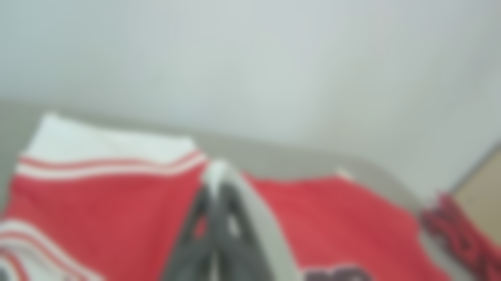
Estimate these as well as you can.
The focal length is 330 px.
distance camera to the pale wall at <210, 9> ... 51.7 cm
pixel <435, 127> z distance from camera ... 95.4 cm
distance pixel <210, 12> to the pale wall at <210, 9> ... 0.5 cm
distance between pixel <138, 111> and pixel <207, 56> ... 14.5 cm
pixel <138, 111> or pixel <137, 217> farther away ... Pixel <138, 111>
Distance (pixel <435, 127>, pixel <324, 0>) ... 55.3 cm
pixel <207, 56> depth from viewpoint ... 55.7 cm
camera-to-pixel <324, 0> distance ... 60.0 cm
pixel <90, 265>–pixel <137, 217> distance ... 5.4 cm
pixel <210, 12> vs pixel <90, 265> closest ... Pixel <90, 265>
